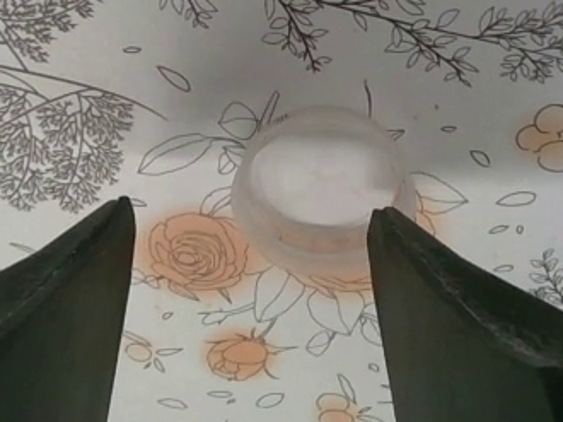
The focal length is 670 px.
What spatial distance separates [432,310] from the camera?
0.322ft

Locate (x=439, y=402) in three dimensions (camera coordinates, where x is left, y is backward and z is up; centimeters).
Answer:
(-2.1, -9.6, -2.6)

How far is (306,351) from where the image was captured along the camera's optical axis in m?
0.197

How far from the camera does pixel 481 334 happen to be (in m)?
0.080

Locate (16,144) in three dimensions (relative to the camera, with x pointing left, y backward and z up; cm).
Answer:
(6.6, -16.3, 1.6)

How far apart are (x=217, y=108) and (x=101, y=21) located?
32 millimetres

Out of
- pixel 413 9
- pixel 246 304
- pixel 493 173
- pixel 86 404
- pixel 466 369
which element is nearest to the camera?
pixel 466 369

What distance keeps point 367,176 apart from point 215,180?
0.037 meters

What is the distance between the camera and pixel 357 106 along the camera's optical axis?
15.0 centimetres

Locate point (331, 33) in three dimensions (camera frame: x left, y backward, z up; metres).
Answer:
(-0.011, -0.140, 0.038)

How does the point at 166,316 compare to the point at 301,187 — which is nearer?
the point at 301,187

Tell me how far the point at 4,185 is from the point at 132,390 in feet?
0.260

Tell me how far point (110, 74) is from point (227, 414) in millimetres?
117

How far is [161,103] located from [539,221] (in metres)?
0.095

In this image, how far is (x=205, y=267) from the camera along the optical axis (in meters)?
0.182

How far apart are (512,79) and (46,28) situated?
0.103 metres

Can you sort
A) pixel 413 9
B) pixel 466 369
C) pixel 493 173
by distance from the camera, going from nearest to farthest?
pixel 466 369, pixel 413 9, pixel 493 173

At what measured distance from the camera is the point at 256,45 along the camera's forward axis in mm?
143

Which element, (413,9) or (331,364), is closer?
(413,9)

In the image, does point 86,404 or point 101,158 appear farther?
point 101,158

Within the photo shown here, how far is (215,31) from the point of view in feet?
0.465

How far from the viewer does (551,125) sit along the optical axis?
0.149 meters

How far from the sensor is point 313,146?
0.157m
